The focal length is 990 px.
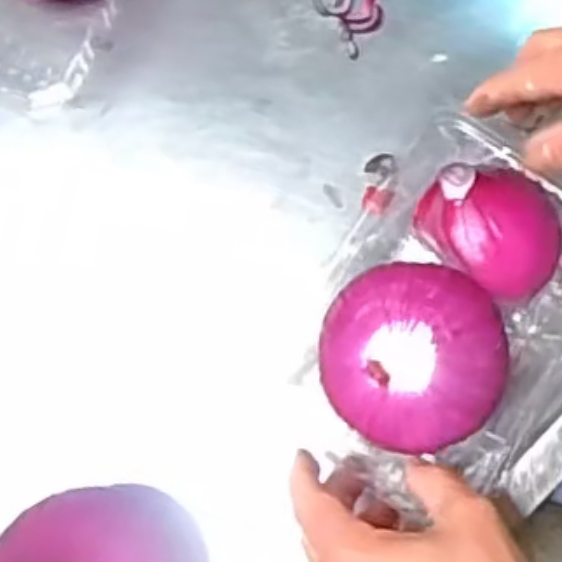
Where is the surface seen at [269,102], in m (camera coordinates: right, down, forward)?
(-0.006, -0.099, 0.545)

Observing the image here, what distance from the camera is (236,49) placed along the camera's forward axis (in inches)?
21.77

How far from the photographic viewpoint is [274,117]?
0.544 m

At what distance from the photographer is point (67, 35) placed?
0.569 metres

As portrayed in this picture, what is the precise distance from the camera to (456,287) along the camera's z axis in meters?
0.455

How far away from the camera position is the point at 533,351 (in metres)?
0.502

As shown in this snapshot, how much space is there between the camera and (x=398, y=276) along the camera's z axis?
1.542ft

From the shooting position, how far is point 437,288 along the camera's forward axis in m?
0.454

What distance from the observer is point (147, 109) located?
1.825 ft

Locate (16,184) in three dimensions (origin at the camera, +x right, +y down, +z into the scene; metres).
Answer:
(-0.145, -0.055, 0.566)

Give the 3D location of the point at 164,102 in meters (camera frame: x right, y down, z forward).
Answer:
(-0.064, -0.100, 0.554)

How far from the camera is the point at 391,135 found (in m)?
0.538
